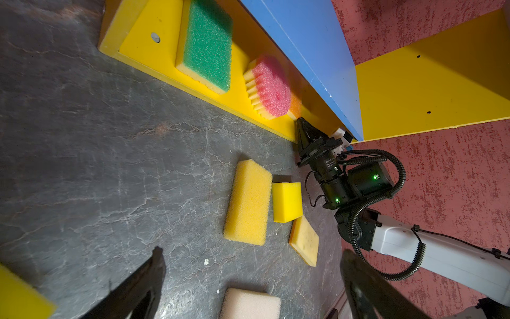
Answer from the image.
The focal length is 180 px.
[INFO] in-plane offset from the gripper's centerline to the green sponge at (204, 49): left: 5.7 centimetres, up: 10.1 centimetres
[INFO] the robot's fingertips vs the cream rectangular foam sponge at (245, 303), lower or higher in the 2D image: higher
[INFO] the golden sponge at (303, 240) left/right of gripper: right
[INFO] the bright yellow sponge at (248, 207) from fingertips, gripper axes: left: 0.4 centimetres, down: 9.1 centimetres, forward: 14.4 centimetres
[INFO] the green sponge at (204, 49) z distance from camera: 22.3 centimetres
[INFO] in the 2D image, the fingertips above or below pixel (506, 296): above
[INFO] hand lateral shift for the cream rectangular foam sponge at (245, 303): left: 0.9 centimetres
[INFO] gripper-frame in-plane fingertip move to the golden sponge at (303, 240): right: 11.7 centimetres, down: 24.5 centimetres
